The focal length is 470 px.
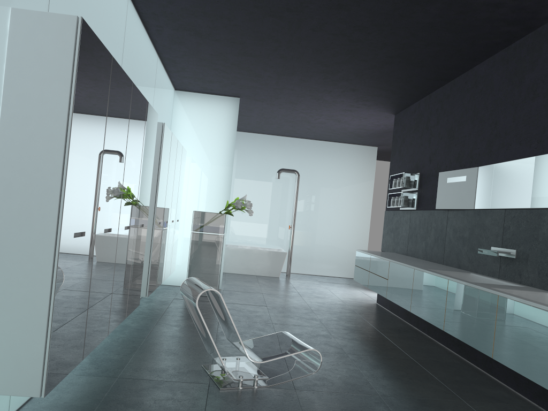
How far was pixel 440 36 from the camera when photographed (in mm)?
5482

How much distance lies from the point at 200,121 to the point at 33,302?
6.89 meters

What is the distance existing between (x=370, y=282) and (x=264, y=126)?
5874 mm

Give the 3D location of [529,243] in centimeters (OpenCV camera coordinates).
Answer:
(258, 28, 479)

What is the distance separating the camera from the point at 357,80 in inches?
293

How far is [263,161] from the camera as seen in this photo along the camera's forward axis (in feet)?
43.2

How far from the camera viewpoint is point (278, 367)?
183 inches

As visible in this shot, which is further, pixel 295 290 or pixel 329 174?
pixel 329 174

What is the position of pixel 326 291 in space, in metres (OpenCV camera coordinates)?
(1.15, 1.66, 10.38)

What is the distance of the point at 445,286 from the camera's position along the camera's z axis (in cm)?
495

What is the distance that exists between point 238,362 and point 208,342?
20.9 inches

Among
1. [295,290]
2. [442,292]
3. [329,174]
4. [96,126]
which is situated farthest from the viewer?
[329,174]

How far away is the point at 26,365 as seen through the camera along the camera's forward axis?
8.95 ft

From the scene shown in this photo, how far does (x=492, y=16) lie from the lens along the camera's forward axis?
4.87m

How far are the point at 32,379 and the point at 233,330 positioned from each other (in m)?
1.79

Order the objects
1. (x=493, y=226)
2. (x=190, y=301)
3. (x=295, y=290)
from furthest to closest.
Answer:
(x=295, y=290) → (x=493, y=226) → (x=190, y=301)

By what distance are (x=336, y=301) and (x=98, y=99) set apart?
6.96 m

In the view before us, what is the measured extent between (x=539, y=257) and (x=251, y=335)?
339 centimetres

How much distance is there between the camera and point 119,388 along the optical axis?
153 inches

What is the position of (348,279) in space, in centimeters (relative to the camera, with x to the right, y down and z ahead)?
(204, 176, 1306)

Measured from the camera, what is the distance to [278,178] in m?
12.4

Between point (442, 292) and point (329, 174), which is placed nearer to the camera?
point (442, 292)

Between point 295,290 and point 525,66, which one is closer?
point 525,66
